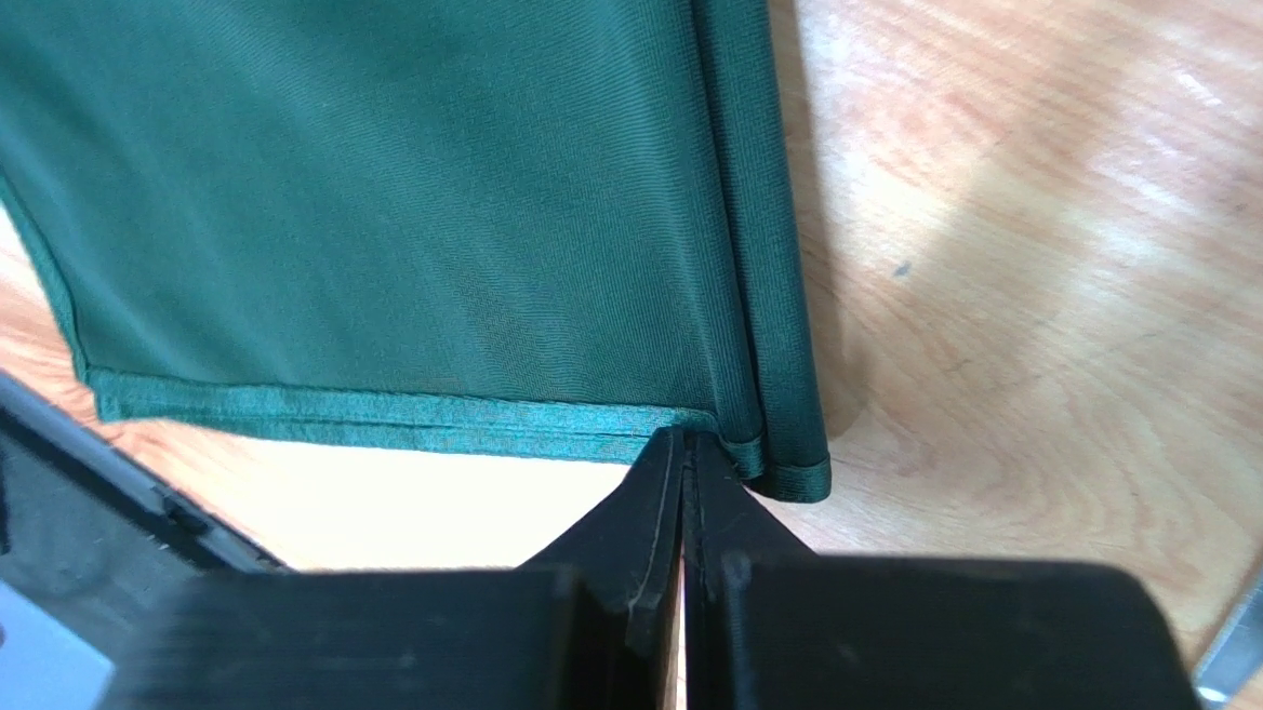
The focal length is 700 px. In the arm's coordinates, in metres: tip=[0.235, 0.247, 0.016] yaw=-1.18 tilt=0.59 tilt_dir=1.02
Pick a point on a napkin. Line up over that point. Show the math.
Napkin: pixel (407, 192)
Spot straight below the gripper: (688, 437)
Error right in the image ≈ -0.066 m
Error up in the image ≈ 0.050 m
Image right, in the arm's axes = (cos(yaw), sin(yaw)) = (cos(-1.18), sin(-1.18)) = (0.381, -0.925)
Image up, in the arm's axes = (-sin(yaw), cos(yaw)) = (0.925, 0.381)
Move = error right × image right + error up × image up = -0.066 × (0.381, -0.925) + 0.050 × (0.925, 0.381) = (0.021, 0.080) m
Target = tip + move = (0.235, 0.247) + (0.021, 0.080) = (0.256, 0.327) m
Distance to move = √(0.021² + 0.080²) = 0.083 m
Lined up already (within 0.02 m)? 0.083 ≥ 0.02, so no
